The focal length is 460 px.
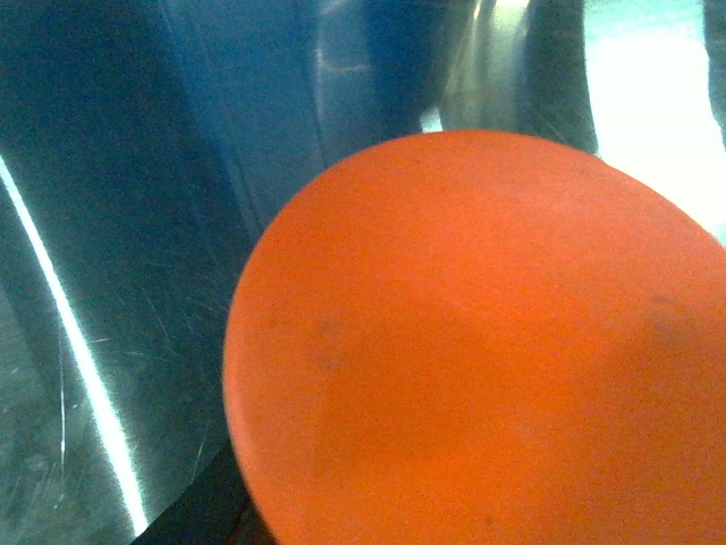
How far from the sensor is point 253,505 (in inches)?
2.56

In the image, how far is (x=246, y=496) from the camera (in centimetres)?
6.5

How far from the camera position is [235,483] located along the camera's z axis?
6.6cm
